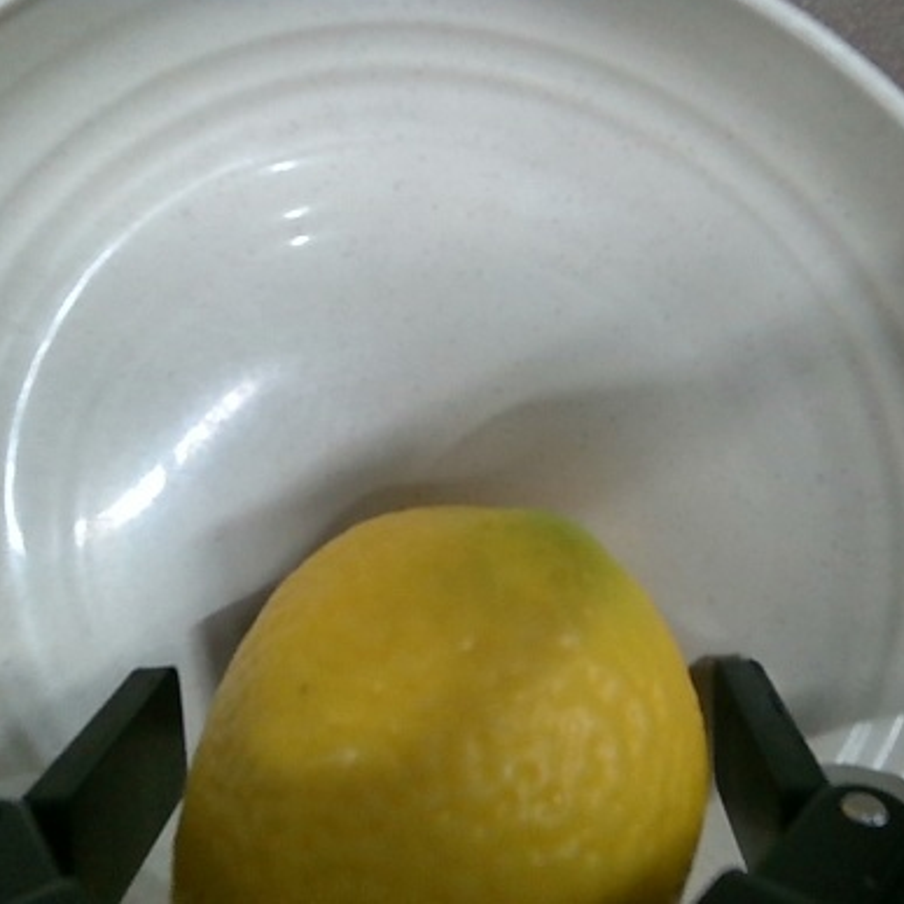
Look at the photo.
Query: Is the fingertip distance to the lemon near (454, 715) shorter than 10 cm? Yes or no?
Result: yes
